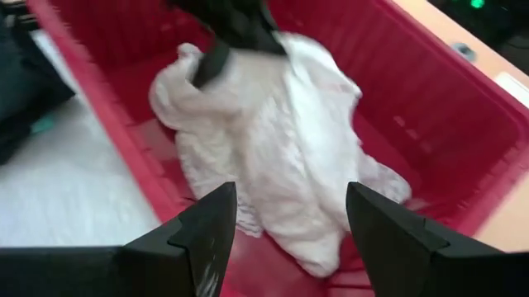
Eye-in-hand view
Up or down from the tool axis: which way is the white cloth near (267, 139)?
down
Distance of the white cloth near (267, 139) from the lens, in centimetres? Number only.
40.6
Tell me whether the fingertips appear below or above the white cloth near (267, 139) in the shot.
below
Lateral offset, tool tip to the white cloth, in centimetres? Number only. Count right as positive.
-0.9
